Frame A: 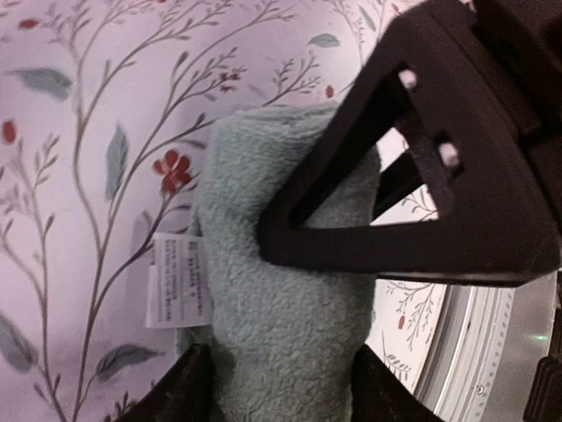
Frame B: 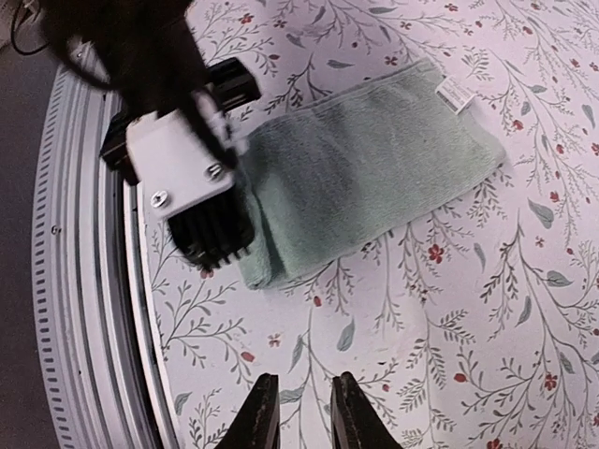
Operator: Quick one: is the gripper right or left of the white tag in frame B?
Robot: Left.
